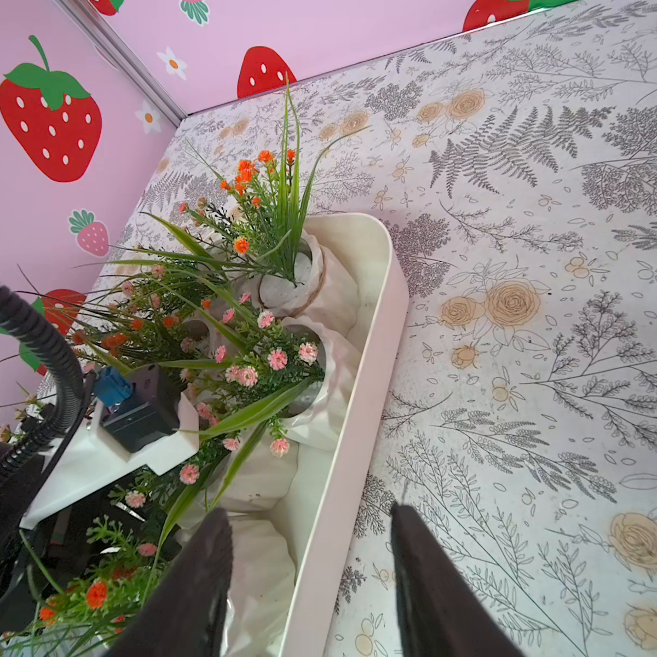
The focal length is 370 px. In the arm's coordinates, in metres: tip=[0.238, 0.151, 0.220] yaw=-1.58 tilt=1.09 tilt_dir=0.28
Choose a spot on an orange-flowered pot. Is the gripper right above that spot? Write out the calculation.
Orange-flowered pot: pixel (317, 285)
Going straight down, the gripper lands at: (460, 554)
Error right in the picture ~ -0.068 m
Error up in the picture ~ 0.186 m
Picture right, in the arm's axes = (cos(yaw), sin(yaw)) = (cos(-1.58), sin(-1.58)) = (-0.009, -1.000)
Picture up, in the arm's axes = (-sin(yaw), cos(yaw)) = (1.000, -0.009)
Move = error right * picture right + error up * picture up = -0.068 * (-0.009, -1.000) + 0.186 * (1.000, -0.009) = (0.187, 0.066) m
Target = tip + move = (0.238, 0.151) + (0.187, 0.066) = (0.425, 0.217) m
Length of the move = sqrt(0.187**2 + 0.066**2) = 0.198 m
Lined up (within 0.02 m)? 0.198 >= 0.02, so no
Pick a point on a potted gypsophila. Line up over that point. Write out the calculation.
Potted gypsophila: pixel (277, 362)
Going straight down, the gripper lands at: (460, 554)
Error right in the picture ~ -0.057 m
Error up in the picture ~ 0.085 m
Picture right, in the arm's axes = (cos(yaw), sin(yaw)) = (cos(-1.58), sin(-1.58)) = (-0.009, -1.000)
Picture up, in the arm's axes = (-sin(yaw), cos(yaw)) = (1.000, -0.009)
Move = error right * picture right + error up * picture up = -0.057 * (-0.009, -1.000) + 0.085 * (1.000, -0.009) = (0.086, 0.056) m
Target = tip + move = (0.238, 0.151) + (0.086, 0.056) = (0.324, 0.207) m
Length of the move = sqrt(0.086**2 + 0.056**2) = 0.103 m
Lined up before moving (within 0.02 m)? 0.103 >= 0.02, so no
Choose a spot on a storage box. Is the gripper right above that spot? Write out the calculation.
Storage box: pixel (382, 297)
Going straight down, the gripper lands at: (460, 554)
Error right in the picture ~ -0.010 m
Error up in the picture ~ 0.153 m
Picture right, in the arm's axes = (cos(yaw), sin(yaw)) = (cos(-1.58), sin(-1.58)) = (-0.009, -1.000)
Picture up, in the arm's axes = (-sin(yaw), cos(yaw)) = (1.000, -0.009)
Move = error right * picture right + error up * picture up = -0.010 * (-0.009, -1.000) + 0.153 * (1.000, -0.009) = (0.153, 0.009) m
Target = tip + move = (0.238, 0.151) + (0.153, 0.009) = (0.391, 0.160) m
Length of the move = sqrt(0.153**2 + 0.009**2) = 0.153 m
Lined up (within 0.02 m)? 0.153 >= 0.02, so no
